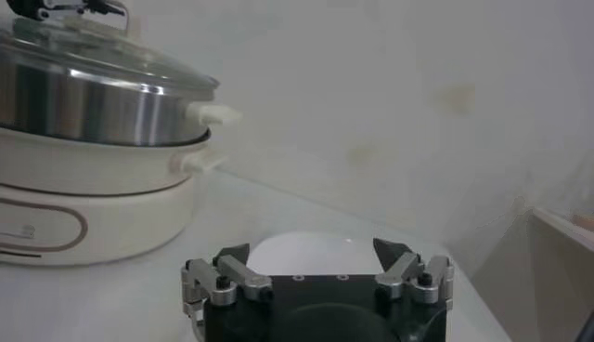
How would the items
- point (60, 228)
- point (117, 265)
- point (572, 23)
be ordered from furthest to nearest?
point (572, 23), point (117, 265), point (60, 228)

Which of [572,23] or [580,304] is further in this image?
[580,304]

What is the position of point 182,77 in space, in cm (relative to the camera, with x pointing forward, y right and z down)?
(33.4, -12.8, -10.8)

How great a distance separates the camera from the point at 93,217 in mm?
306

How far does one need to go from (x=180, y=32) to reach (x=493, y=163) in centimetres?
74.5

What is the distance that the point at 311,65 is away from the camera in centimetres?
65.3

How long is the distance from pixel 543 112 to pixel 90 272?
81.5 centimetres

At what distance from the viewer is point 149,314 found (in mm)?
308

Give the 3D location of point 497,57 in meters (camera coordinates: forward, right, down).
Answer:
(0.601, 0.395, -0.237)

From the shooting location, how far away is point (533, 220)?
67.1cm

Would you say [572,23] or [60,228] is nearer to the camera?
[60,228]

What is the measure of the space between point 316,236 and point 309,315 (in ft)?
1.291

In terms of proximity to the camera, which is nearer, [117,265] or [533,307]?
[117,265]

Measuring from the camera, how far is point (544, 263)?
2.262 ft

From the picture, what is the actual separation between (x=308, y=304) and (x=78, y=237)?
0.283 metres

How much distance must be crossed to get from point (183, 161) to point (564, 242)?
30.51 inches

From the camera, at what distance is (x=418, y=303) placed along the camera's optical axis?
0.144 m

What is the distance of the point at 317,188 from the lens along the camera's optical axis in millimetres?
722

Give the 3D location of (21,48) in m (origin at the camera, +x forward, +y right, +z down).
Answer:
(0.244, -0.224, -0.103)

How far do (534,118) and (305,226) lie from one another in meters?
0.517

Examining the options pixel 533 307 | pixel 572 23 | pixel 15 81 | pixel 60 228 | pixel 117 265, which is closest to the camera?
pixel 15 81

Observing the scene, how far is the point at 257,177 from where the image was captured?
28.88 inches

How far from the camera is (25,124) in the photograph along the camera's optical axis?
0.259 meters
